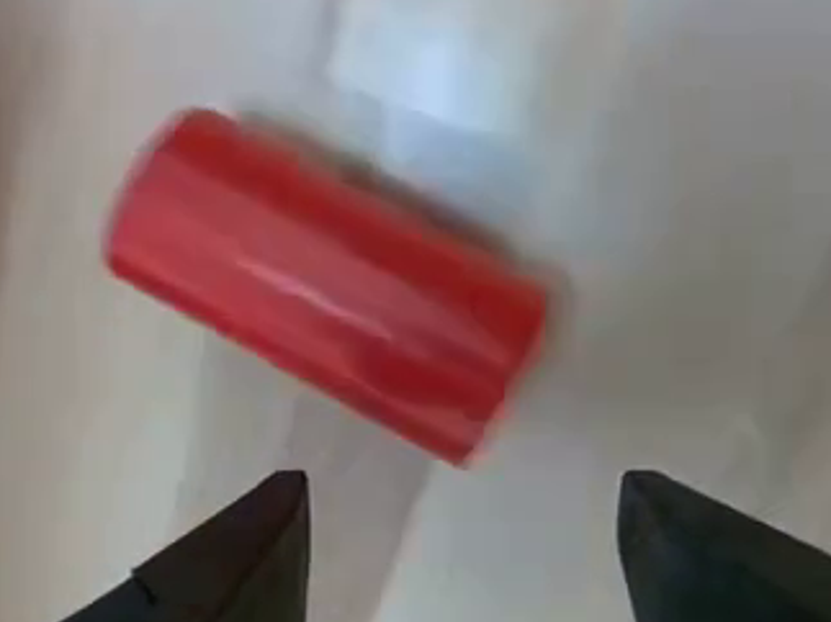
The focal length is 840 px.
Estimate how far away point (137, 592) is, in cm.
7.2
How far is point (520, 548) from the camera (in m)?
0.15
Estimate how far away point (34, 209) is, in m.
0.15
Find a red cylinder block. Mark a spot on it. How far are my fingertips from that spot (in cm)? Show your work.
Where the fingertips would meet: pixel (465, 521), depth: about 11.0 cm
Red cylinder block: pixel (325, 319), depth: about 11.2 cm
Forward = object depth - fingertip depth = 11.2 - 11.0 = 0.2 cm
Right of the fingertips: about -1.9 cm
Down from the fingertips: about -2.7 cm
Straight-line distance = sqrt(forward^2 + right^2 + down^2) = sqrt(0.2^2 + (-1.9)^2 + (-2.7)^2) = 3.3 cm
